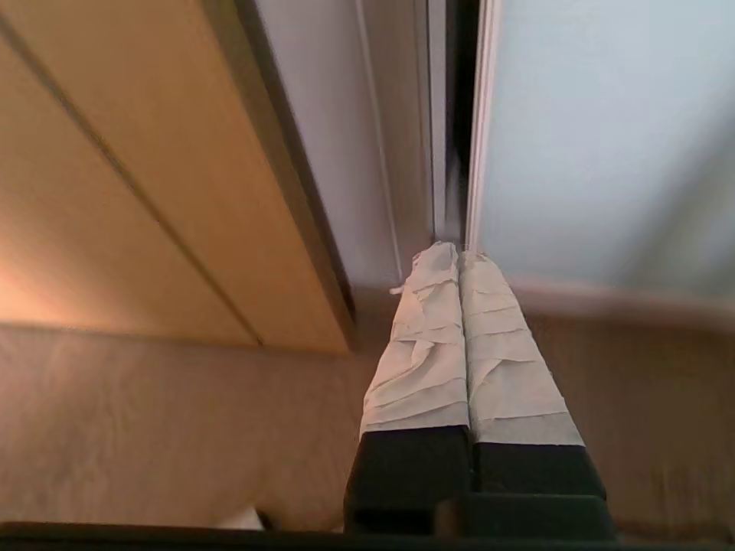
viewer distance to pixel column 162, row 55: 38.3 cm
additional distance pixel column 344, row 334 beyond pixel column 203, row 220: 24.2 cm
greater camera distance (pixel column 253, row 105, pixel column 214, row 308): Pixel column 214, row 308
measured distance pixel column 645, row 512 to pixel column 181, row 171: 77.5 cm
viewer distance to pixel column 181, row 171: 49.8 cm
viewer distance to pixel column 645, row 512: 69.8 cm
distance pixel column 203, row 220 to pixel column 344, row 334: 32.2 cm
